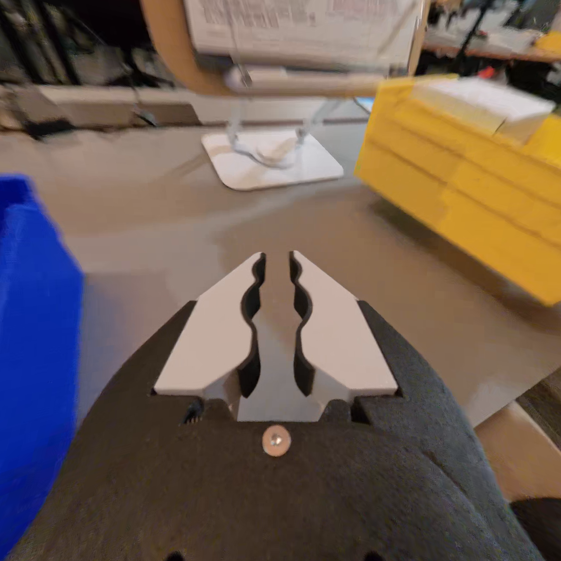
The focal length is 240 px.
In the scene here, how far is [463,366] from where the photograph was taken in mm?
249

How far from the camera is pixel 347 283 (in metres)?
0.291

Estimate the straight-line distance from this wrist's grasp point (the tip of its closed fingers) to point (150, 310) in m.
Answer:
0.159

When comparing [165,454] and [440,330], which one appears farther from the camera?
[440,330]

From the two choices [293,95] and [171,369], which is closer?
[171,369]

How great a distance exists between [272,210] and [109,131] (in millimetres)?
319

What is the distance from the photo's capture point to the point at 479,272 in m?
0.336

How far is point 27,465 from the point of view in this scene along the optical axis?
120 millimetres

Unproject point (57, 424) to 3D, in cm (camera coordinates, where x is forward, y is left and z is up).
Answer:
(15.3, 14.5, -9.4)

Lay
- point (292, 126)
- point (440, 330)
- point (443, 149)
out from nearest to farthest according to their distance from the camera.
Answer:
point (443, 149), point (440, 330), point (292, 126)

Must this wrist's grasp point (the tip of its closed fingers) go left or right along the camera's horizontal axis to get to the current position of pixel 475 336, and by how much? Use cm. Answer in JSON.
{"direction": "right", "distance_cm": 22.6}

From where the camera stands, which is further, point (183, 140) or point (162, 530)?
point (183, 140)

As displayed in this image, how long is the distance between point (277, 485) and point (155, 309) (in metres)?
0.229

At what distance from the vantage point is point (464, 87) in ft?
0.870

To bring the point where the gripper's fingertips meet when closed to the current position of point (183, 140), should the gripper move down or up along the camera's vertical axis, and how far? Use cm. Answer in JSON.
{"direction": "up", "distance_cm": 23.4}

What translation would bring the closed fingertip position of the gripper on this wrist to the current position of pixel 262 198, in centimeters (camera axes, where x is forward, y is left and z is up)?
(20.7, 2.7, 11.0)

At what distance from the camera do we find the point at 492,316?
0.293 meters

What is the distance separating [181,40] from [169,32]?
0.010m

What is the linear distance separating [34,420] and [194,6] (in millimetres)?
330

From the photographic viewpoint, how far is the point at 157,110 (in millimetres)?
465

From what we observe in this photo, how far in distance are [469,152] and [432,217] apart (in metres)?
0.073

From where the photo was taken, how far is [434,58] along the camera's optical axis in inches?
78.35

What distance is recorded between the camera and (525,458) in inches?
10.86

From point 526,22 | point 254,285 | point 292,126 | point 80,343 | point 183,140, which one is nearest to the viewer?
point 254,285

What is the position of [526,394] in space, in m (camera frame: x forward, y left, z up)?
(1.014, -1.062, -0.493)

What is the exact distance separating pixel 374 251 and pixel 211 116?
43.3cm

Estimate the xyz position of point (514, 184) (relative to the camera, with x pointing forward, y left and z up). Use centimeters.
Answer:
(21.2, -21.1, 8.6)
